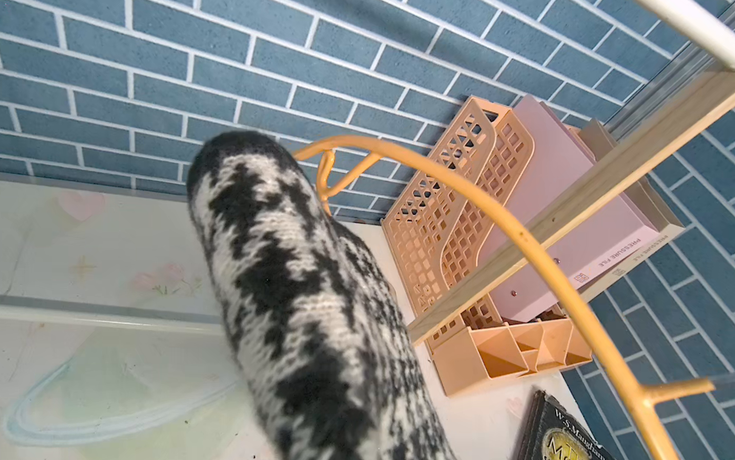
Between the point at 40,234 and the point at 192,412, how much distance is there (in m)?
0.28

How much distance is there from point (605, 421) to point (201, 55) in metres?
0.84

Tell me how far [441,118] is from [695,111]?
1.167 ft

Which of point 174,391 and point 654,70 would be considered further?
point 654,70

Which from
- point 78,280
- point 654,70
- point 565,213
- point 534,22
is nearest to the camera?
point 565,213

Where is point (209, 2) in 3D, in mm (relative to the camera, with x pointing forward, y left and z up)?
(348, 161, 215)

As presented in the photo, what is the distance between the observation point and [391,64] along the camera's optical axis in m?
0.47

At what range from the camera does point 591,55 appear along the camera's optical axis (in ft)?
1.75

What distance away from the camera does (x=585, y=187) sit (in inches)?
11.20

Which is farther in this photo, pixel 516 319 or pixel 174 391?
pixel 516 319

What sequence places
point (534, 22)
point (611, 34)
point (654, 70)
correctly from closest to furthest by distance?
1. point (534, 22)
2. point (611, 34)
3. point (654, 70)

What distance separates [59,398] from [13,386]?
0.04m

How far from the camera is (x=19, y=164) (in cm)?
43.1

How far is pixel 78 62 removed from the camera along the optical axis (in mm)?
361

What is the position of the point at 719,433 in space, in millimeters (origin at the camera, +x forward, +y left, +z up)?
(542, -502, -272)

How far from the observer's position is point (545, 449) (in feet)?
1.83

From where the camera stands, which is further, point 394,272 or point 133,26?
point 394,272

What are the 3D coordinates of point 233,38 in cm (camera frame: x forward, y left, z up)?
(38.1, 15.0, 19.7)

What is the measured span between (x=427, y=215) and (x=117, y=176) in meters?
0.48

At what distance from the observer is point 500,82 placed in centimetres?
53.3

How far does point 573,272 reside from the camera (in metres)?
0.50

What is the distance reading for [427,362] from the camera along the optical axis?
1.857 feet

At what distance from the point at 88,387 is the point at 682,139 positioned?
1.771ft
